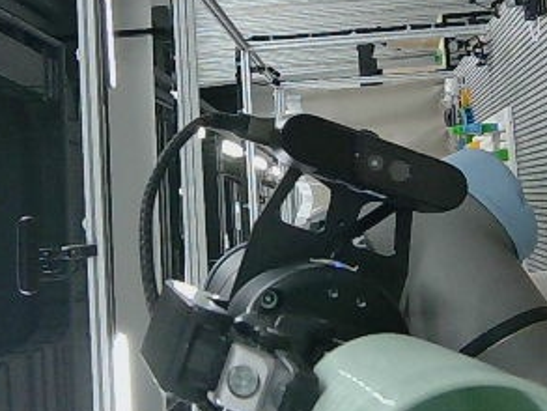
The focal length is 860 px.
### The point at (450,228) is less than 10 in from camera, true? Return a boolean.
false

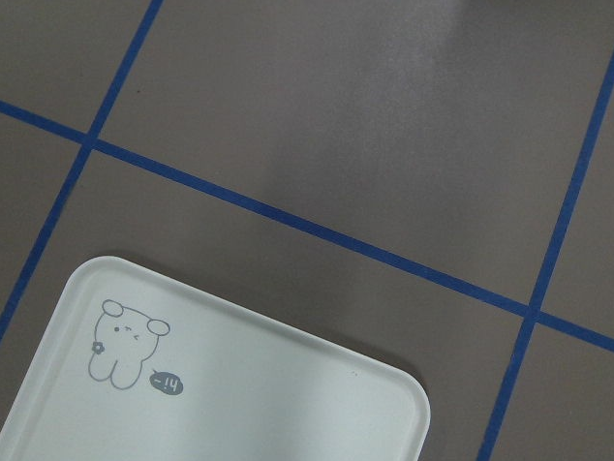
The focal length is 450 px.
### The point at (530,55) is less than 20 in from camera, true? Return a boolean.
true

